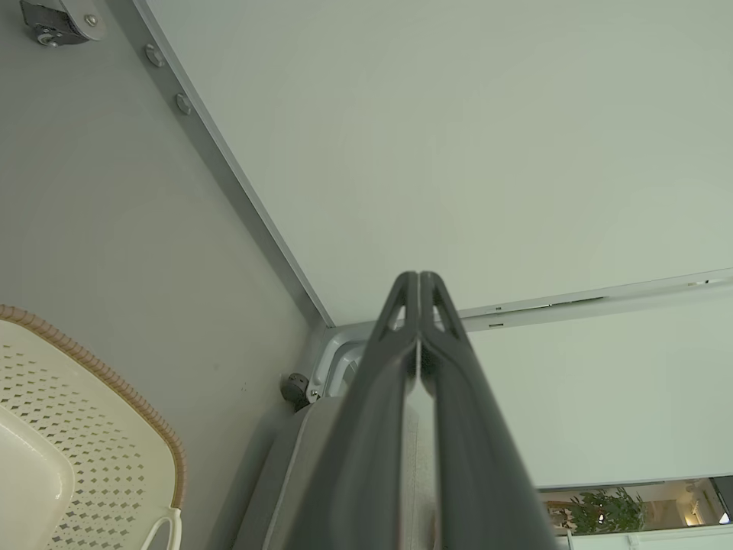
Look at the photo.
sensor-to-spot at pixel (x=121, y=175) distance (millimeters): 556
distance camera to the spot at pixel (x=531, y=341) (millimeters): 850
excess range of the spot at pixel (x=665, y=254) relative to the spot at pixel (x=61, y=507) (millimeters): 260
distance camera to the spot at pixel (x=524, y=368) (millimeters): 914
